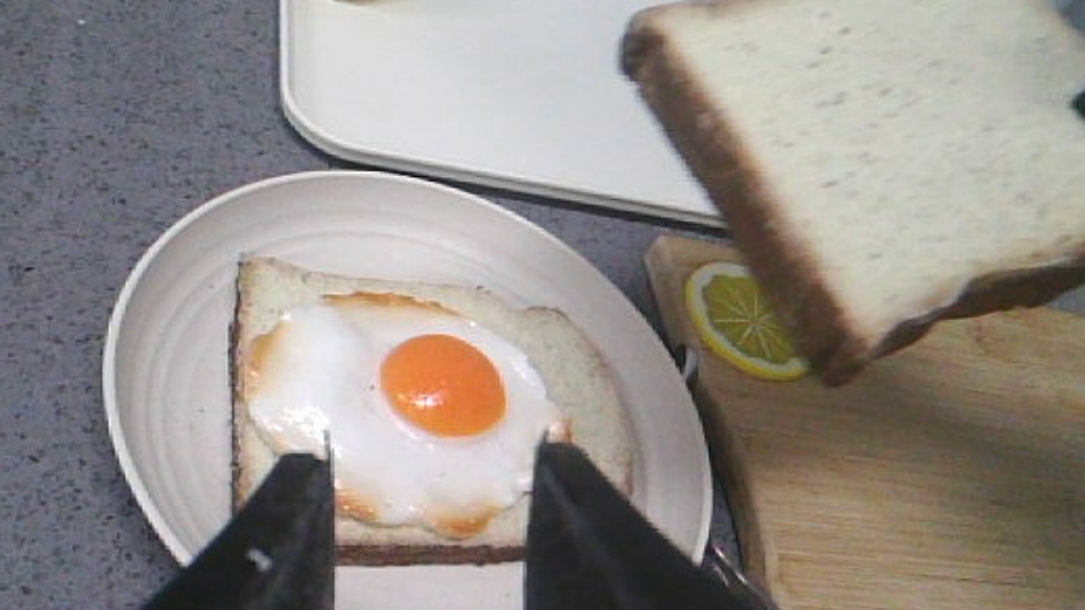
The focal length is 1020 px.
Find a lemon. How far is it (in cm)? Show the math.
Location: (741, 326)
Edge pixels: (701, 266), (772, 379)
Span in pixels = sqrt((772 - 701)^2 + (379 - 266)^2) = 133 px
Physical span ≈ 5.6 cm
Depth = focal length * physical span / span in pixels = 1020 * 5.6 / 133 = 42.9 cm
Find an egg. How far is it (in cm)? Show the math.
Location: (429, 410)
Edge pixels: (298, 307), (508, 504)
Span in pixels = sqrt((508 - 298)^2 + (504 - 307)^2) = 288 px
Physical span ≈ 9.1 cm
Depth = focal length * physical span / span in pixels = 1020 * 9.1 / 288 = 32.2 cm
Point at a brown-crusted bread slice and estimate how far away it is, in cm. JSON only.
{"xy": [879, 128], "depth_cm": 25.5}
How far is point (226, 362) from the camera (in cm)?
33.6
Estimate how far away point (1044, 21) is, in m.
0.285
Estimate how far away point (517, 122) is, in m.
0.482
